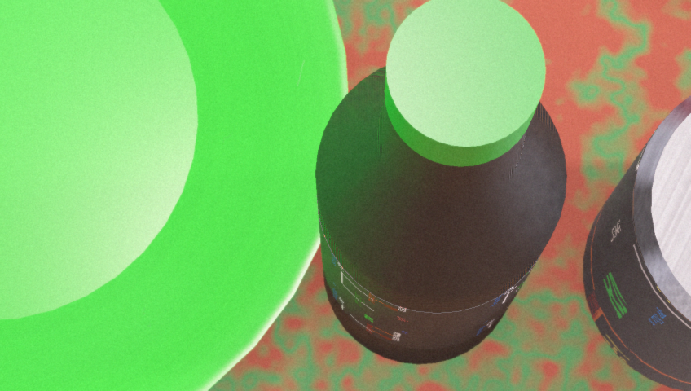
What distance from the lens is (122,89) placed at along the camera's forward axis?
22.64 inches

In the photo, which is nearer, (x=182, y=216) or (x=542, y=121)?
(x=542, y=121)

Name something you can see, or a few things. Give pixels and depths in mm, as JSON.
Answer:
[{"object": "bottle", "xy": [439, 182], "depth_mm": 371}]

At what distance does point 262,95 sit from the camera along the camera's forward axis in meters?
0.566

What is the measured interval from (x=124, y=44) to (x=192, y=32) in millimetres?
22

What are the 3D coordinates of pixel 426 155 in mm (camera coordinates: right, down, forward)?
(16, -8, 353)

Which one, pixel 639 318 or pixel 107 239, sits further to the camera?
pixel 107 239

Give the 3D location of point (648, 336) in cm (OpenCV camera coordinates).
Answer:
(8.4, 3.9, 50.5)

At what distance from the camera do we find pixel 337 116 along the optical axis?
0.429 meters

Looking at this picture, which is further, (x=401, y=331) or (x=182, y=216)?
(x=182, y=216)

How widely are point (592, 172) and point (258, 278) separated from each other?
11.2cm

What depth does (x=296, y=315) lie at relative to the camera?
22.22 inches

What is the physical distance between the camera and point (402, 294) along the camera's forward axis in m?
0.429

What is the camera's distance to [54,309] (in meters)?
0.561

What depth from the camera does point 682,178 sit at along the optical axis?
460mm

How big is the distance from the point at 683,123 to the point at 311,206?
13.2cm

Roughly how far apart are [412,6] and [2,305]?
161mm

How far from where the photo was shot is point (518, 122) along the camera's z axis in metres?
0.339
